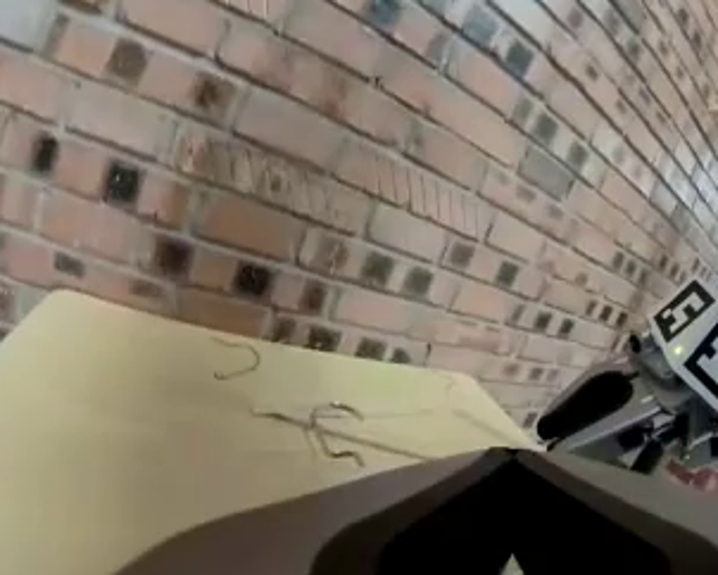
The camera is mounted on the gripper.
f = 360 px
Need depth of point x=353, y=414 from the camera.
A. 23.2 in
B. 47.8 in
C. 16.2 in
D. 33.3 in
C
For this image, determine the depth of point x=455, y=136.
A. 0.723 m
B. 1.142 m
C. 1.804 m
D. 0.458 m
D
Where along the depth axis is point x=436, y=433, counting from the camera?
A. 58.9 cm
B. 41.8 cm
B
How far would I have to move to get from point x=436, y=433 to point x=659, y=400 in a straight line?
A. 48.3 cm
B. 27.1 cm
B
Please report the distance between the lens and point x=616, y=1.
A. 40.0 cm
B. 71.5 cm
A
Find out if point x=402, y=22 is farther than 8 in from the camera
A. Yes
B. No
A
